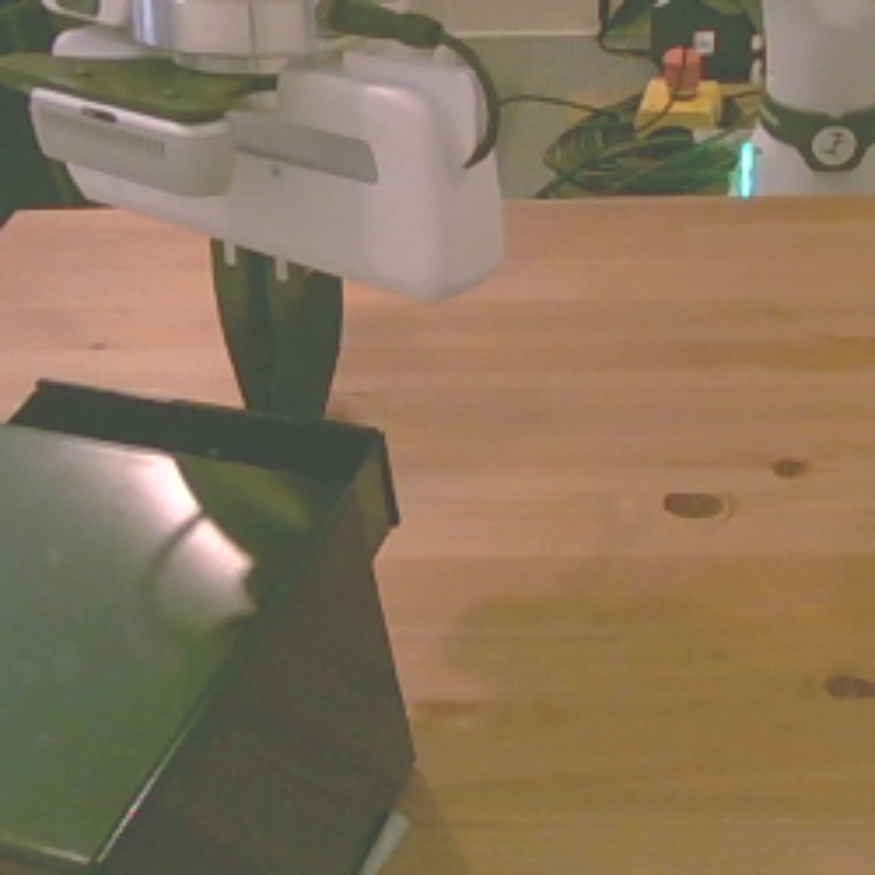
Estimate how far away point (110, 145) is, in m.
0.530
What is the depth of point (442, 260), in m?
0.455
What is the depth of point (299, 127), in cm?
47.4
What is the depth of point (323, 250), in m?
0.482
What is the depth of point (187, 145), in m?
0.505
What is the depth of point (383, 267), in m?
0.468
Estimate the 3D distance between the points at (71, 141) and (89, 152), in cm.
1.0
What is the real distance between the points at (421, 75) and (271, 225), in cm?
8.7
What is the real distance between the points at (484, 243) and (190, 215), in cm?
12.5
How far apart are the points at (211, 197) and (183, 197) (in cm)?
1.6
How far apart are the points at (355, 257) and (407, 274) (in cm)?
2.4
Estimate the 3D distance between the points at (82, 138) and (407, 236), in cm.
16.8
